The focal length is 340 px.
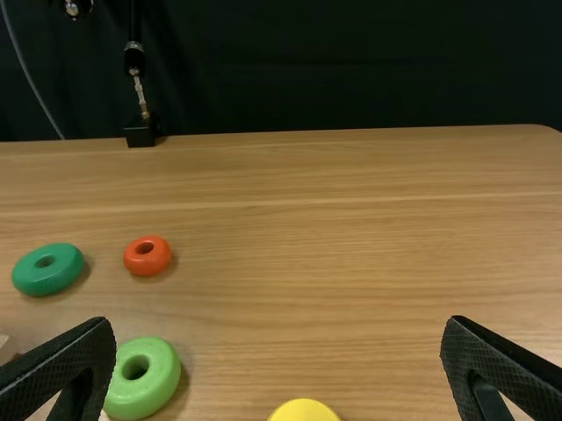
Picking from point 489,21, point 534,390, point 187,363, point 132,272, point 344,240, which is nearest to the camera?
point 534,390

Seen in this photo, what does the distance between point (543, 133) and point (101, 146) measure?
0.746 meters

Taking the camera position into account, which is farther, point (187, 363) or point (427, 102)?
point (427, 102)

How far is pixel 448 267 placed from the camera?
1.029 ft

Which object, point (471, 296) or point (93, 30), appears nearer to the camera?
point (471, 296)

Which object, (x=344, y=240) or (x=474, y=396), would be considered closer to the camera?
(x=474, y=396)

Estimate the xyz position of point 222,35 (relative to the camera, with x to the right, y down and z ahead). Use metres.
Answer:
(-0.095, -0.317, 0.607)

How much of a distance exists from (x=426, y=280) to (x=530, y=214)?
17.8 cm

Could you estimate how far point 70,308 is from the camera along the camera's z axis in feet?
0.958

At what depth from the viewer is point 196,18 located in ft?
1.950

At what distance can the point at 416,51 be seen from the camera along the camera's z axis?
1.985 ft

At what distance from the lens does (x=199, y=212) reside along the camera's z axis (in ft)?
1.332

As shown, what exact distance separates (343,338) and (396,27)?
0.556 meters

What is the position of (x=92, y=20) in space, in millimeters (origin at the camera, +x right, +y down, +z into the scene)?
(-321, -337, 592)

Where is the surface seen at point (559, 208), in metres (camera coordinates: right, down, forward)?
(0.324, -0.004, 0.384)

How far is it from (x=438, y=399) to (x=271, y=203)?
26.1 cm

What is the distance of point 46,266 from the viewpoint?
0.318 meters

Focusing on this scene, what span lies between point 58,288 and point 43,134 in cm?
55.6

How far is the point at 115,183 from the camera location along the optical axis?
1.554ft

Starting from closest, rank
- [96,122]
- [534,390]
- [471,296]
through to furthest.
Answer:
1. [534,390]
2. [471,296]
3. [96,122]

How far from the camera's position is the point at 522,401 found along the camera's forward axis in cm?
6.4

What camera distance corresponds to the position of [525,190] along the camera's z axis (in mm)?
417

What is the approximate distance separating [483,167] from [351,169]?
182mm
